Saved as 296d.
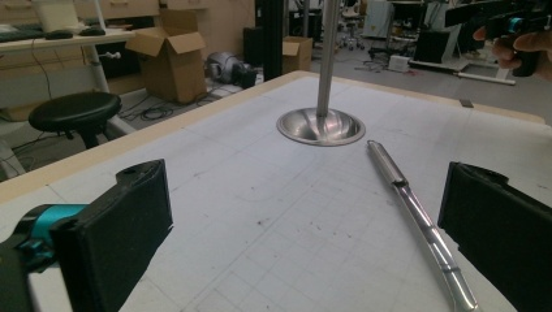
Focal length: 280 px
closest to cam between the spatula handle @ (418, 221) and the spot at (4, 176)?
spatula handle @ (418, 221)

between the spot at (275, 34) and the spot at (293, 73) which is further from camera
spot at (275, 34)

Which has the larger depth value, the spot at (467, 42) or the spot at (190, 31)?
spot at (467, 42)

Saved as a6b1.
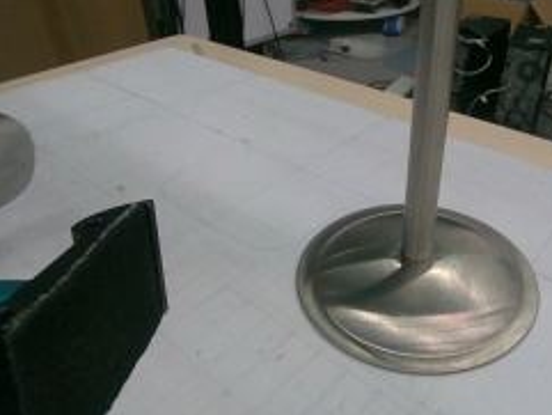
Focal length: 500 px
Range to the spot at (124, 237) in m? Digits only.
0.08

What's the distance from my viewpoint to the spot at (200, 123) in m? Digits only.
0.51

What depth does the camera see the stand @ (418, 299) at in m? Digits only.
0.28

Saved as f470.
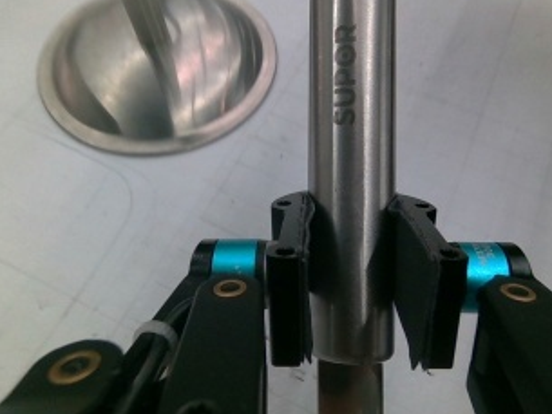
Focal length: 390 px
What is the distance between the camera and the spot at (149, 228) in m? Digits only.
0.21

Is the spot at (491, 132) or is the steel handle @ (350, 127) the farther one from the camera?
spot at (491, 132)

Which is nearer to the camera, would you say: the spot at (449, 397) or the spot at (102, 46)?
spot at (449, 397)

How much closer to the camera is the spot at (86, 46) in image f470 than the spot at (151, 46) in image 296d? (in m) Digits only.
1.80

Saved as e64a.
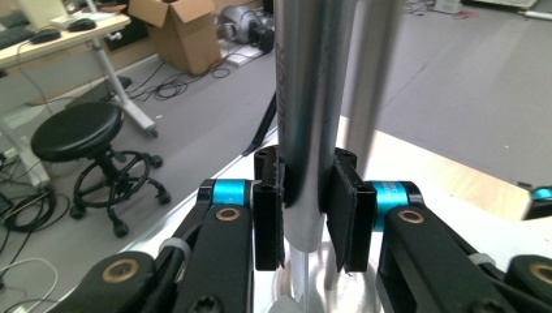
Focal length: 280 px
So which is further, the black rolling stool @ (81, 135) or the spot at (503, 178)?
spot at (503, 178)

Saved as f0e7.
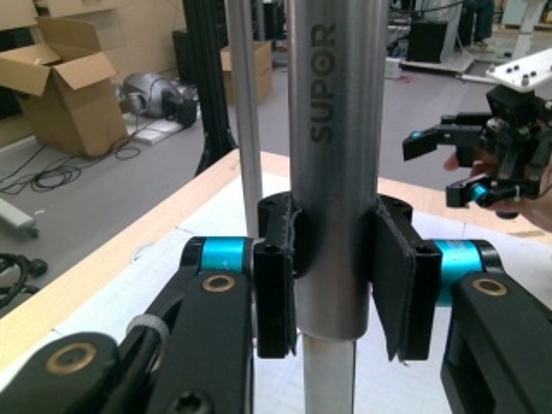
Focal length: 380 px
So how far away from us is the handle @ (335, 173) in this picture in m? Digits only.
0.08

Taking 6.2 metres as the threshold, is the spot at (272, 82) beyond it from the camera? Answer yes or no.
No

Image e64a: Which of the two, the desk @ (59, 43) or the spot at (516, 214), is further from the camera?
desk @ (59, 43)

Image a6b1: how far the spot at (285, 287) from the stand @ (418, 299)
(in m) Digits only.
0.08

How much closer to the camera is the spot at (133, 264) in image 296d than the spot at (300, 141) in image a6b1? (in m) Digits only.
0.40

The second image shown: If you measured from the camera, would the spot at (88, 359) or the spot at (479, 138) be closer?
spot at (88, 359)

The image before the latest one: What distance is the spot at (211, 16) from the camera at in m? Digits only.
1.96

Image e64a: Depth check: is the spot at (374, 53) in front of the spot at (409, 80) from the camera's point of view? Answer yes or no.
Yes

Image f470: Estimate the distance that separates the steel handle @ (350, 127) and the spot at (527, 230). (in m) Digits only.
0.17

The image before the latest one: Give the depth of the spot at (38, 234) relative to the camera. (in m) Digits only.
1.22

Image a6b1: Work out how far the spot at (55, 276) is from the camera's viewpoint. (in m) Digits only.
0.07

